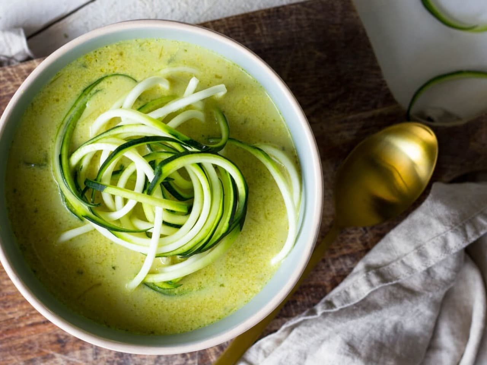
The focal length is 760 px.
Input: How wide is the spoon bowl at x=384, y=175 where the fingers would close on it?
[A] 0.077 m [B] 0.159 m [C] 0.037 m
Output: C
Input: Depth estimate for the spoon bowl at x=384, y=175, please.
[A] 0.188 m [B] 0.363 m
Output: B
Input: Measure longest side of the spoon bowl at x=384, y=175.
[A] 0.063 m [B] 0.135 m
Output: A
